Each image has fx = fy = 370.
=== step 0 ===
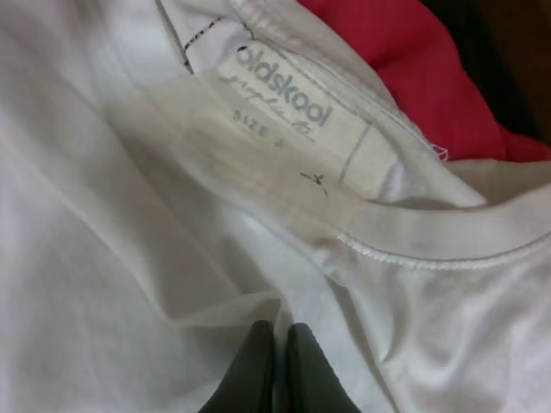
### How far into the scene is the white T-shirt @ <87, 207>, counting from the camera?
9.9 centimeters

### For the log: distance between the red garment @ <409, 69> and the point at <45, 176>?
11.8 centimeters

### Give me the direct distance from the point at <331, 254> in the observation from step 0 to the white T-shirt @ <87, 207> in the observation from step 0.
6.9 centimeters

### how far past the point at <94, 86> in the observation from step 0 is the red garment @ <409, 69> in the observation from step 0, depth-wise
2.2 centimeters

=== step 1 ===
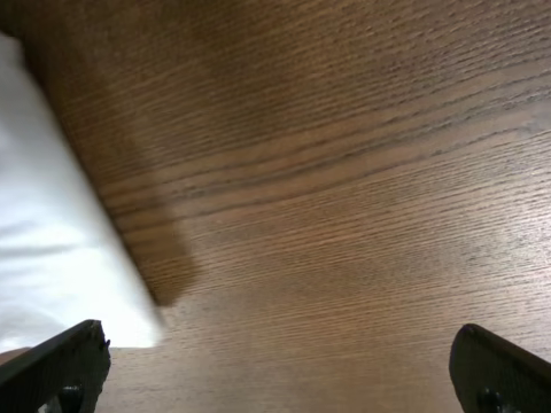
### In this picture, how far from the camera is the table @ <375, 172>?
16.3 centimeters

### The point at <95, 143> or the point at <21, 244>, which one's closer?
the point at <95, 143>

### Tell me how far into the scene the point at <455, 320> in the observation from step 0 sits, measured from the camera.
11.5 centimeters

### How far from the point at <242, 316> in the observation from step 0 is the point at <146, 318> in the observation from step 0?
2.7 centimeters

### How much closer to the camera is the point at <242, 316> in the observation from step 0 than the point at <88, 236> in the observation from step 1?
9.8 centimeters

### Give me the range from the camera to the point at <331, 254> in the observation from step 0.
11.0 centimeters

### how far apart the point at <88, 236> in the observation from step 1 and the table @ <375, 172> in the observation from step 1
15.3 centimeters

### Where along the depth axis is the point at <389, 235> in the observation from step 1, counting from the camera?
17.4 centimeters

